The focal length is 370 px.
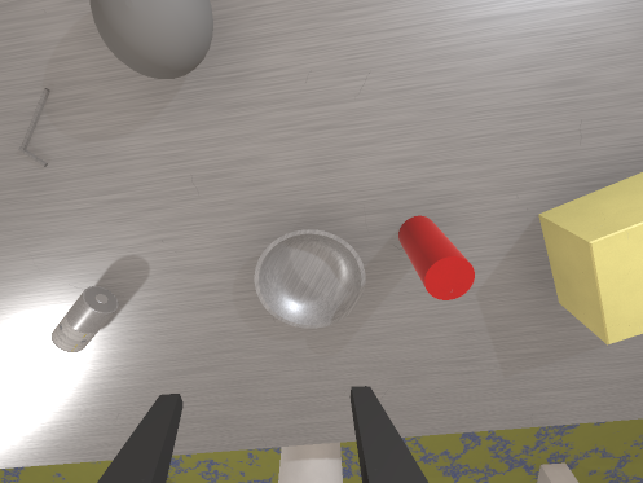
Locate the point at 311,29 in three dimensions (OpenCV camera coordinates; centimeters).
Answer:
(-0.7, -12.0, 21.8)

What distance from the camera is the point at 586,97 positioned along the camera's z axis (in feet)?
0.771

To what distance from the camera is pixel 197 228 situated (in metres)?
0.260

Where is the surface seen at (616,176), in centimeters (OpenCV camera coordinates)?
(19.2, -4.1, 25.3)

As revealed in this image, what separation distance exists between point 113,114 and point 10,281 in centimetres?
16.1

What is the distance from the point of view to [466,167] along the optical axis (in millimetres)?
249

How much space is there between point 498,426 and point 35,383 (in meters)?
0.422

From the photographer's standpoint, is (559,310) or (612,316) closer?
(612,316)

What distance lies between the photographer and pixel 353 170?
0.812 ft

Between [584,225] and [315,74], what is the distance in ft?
0.603

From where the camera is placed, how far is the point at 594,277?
0.222 meters

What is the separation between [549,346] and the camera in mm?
303

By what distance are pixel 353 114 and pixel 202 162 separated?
10.2 centimetres

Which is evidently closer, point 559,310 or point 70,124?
point 70,124

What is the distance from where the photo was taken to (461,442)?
1659 millimetres

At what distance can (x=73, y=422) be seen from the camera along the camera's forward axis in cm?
32.8
